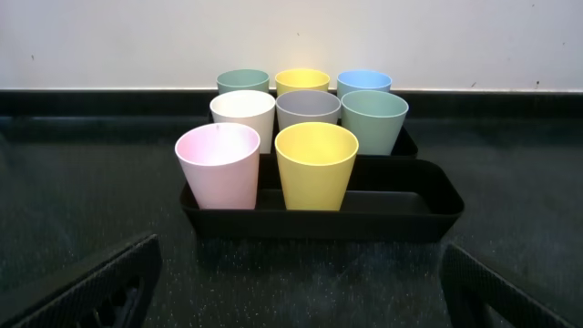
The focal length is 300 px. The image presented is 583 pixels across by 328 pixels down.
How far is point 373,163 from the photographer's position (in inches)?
12.66

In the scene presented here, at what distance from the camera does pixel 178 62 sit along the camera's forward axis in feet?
1.60

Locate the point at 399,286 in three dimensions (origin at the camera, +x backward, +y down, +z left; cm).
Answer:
(-24.8, 10.3, -9.7)

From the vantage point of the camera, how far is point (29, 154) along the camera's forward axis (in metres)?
0.43

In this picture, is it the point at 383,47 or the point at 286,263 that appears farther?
the point at 383,47

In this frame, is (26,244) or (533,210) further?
(533,210)

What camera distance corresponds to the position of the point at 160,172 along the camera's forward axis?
1.277ft

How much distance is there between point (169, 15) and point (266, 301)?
1.411 ft

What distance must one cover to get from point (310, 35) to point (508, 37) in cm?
29.1

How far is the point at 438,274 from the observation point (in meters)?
0.26

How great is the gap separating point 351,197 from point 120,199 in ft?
0.88

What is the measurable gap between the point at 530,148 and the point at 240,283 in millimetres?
439

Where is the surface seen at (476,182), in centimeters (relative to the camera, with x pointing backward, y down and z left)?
(-36.0, 2.2, -23.6)

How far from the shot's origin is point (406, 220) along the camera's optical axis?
0.844 ft

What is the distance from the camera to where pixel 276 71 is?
481 millimetres

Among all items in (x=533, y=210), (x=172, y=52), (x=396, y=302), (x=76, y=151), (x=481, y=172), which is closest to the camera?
(x=396, y=302)

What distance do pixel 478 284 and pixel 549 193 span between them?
0.37 metres

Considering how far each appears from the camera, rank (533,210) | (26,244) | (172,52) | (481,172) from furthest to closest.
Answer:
(172,52) > (481,172) > (533,210) > (26,244)

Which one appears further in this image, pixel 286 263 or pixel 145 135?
pixel 145 135

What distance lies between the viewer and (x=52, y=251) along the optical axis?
285mm

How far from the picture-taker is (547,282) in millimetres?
248

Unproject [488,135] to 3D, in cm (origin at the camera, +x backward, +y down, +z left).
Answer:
(-45.0, -4.5, -31.3)

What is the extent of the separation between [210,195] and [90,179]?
8.39 inches
